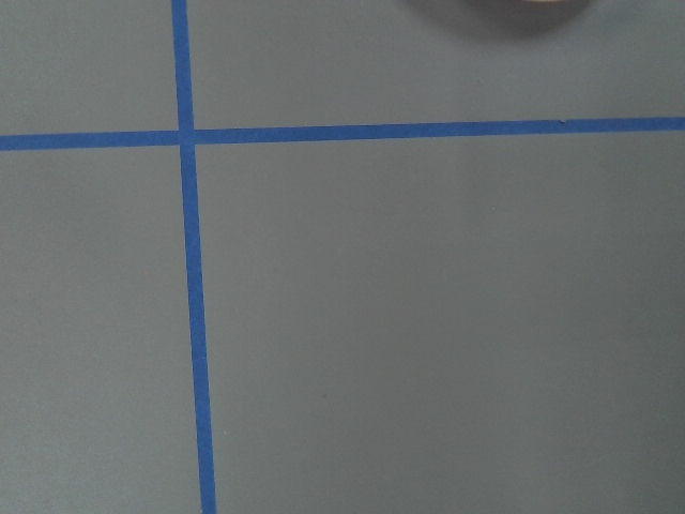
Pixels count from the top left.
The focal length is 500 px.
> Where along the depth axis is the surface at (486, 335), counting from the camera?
about 36.4 centimetres
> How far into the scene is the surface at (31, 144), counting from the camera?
about 32.8 centimetres
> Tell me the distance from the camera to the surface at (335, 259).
about 35.1 centimetres
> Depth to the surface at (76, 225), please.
about 33.3 centimetres
